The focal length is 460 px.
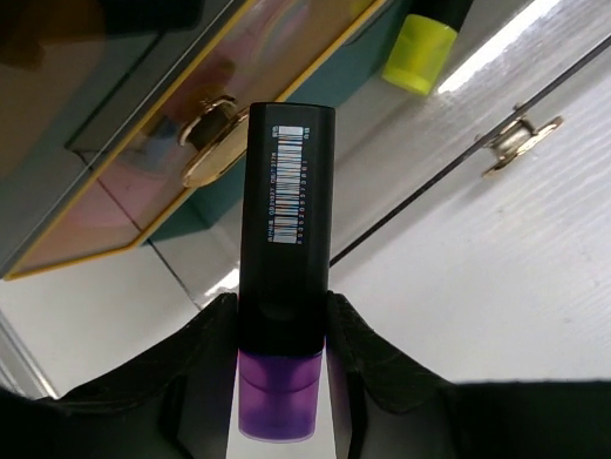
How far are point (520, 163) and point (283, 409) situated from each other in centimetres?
18.5

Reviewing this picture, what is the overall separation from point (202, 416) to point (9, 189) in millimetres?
78

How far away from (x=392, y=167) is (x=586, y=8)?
0.391 ft

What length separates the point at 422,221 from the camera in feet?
0.858

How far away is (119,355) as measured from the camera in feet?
1.082

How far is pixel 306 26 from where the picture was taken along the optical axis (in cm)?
15.9

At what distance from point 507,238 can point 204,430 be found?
0.205 metres

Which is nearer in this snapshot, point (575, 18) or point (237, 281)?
point (575, 18)

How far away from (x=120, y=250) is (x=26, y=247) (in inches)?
2.47

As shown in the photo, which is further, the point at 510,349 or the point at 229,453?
the point at 229,453

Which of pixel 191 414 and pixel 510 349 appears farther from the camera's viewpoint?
pixel 510 349

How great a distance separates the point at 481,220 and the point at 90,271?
0.266 meters

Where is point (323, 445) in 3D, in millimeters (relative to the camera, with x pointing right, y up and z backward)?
(12, -141, -293)

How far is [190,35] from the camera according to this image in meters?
0.118

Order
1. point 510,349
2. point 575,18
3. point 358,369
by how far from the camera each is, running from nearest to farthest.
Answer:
point 358,369 → point 575,18 → point 510,349

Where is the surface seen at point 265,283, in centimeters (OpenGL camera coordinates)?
(-1.1, -1.5, -13.0)

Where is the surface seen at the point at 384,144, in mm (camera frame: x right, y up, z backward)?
(44, 47, -262)

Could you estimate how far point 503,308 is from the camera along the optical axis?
255mm

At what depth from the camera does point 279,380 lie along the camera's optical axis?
0.133m

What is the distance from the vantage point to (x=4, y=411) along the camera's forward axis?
0.037 metres

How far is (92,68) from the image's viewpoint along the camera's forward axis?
0.106 metres

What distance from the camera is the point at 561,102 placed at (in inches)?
9.35

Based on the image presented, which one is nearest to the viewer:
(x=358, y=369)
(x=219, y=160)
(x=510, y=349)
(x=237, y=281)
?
(x=358, y=369)
